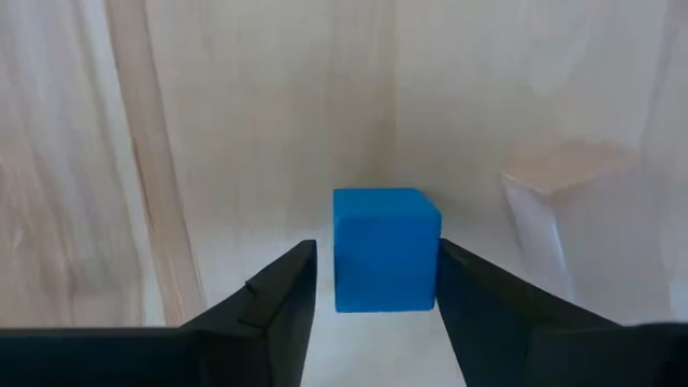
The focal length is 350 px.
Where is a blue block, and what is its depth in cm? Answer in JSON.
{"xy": [388, 219], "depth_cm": 9.4}
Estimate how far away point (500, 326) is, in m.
0.068
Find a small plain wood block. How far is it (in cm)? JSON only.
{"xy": [576, 184], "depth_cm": 12.8}
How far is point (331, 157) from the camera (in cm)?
12.1
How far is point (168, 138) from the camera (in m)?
0.117
